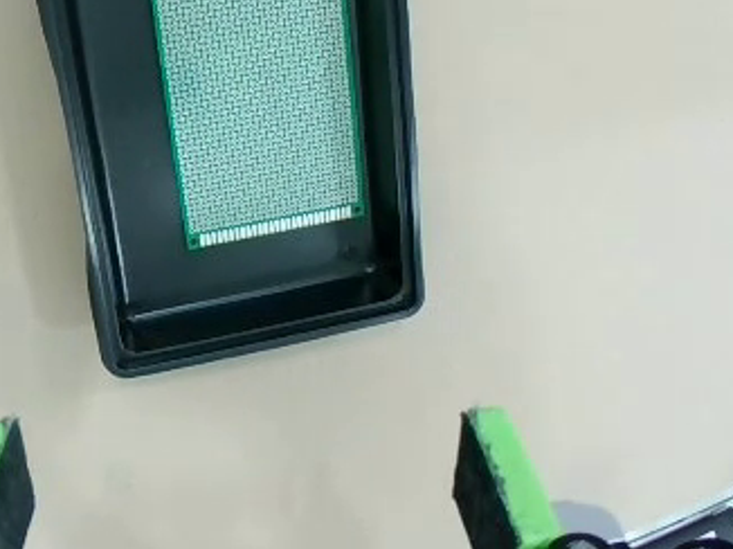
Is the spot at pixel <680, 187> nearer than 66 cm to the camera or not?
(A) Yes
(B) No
(A) Yes
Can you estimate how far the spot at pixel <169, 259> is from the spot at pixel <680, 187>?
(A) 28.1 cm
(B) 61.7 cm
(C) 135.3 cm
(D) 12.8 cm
(A) 28.1 cm
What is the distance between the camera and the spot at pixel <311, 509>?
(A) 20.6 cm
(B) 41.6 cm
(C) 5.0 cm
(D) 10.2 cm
(B) 41.6 cm
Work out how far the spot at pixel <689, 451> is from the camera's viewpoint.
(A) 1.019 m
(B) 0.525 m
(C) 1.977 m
(B) 0.525 m
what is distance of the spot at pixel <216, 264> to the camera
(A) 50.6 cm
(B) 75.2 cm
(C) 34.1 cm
(C) 34.1 cm
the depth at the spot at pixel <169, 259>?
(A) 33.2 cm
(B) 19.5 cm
(A) 33.2 cm
